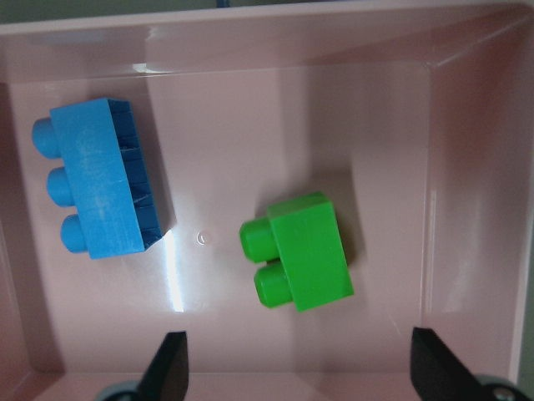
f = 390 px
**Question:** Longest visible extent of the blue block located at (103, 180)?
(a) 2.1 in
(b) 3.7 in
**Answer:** b

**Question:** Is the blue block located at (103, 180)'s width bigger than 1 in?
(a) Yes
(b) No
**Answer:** a

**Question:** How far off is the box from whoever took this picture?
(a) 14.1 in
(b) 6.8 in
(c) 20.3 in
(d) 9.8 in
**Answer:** d

